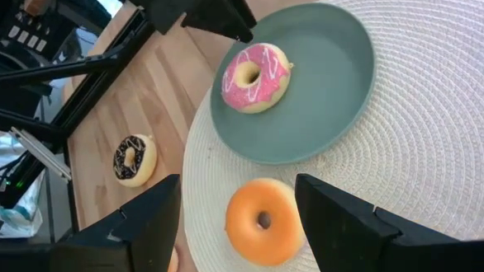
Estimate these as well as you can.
**Question:** fingertips to the teal plate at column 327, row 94, full move in tool frame pls
In mm, please.
**Answer:** Right by 99 mm / up by 7 mm / forward by 175 mm

**Question:** Do you know how far the fingertips are from the orange donut? In mm, please.
**Answer:** 160 mm

